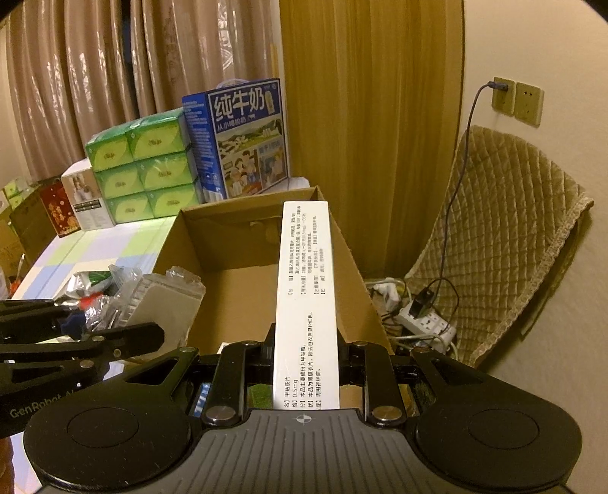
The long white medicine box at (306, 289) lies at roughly 11cm from the camera.
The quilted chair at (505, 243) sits 51cm from the camera.
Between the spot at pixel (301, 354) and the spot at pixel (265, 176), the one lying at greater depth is the spot at pixel (265, 176).
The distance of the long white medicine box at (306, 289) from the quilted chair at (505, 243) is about 59cm.
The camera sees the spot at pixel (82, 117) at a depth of 113cm.
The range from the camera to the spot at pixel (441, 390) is 6cm.
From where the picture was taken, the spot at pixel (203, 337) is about 37cm away.
